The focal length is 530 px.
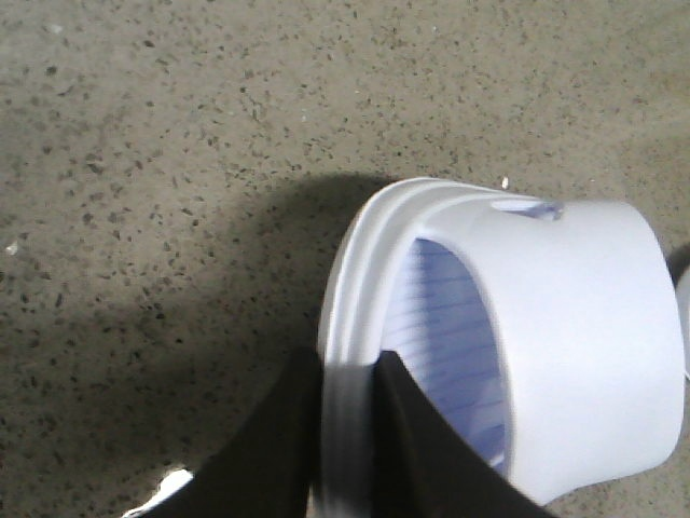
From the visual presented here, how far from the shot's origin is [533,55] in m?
0.28

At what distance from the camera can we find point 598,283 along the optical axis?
0.475ft

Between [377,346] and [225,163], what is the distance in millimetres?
88

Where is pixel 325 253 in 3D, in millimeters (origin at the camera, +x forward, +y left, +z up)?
(187, 7, -5)

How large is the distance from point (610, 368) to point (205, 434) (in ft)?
0.37

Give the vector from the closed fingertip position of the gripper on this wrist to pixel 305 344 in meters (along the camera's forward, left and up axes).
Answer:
(0.061, 0.013, -0.003)

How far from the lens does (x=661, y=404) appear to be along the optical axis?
0.15 m

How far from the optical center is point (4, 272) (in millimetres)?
134

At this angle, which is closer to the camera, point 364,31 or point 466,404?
point 466,404

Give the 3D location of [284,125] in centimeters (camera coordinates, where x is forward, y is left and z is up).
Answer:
(18.6, 2.2, 3.9)

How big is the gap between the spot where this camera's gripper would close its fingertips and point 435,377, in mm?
40

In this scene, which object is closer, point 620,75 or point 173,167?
point 173,167

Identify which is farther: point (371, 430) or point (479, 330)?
point (479, 330)

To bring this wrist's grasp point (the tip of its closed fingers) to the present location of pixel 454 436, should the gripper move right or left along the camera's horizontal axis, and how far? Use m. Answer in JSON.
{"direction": "right", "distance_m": 0.017}

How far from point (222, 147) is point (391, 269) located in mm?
78

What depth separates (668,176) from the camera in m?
0.34

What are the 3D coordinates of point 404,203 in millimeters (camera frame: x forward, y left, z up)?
(148, -16, 10)

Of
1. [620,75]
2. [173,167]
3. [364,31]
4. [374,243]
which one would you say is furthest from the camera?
[620,75]

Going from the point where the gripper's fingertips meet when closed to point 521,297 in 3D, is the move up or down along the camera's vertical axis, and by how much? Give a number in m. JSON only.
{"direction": "up", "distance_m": 0.018}

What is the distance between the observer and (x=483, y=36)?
0.26m

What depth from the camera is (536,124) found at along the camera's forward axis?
0.880ft

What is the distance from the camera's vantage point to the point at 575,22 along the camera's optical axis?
304 mm

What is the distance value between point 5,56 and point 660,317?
0.19 metres

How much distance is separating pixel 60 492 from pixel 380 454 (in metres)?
0.09

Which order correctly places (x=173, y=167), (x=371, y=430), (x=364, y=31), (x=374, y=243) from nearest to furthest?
(x=371, y=430)
(x=374, y=243)
(x=173, y=167)
(x=364, y=31)

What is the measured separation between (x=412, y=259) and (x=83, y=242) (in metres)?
0.09

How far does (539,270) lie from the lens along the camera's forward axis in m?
0.14
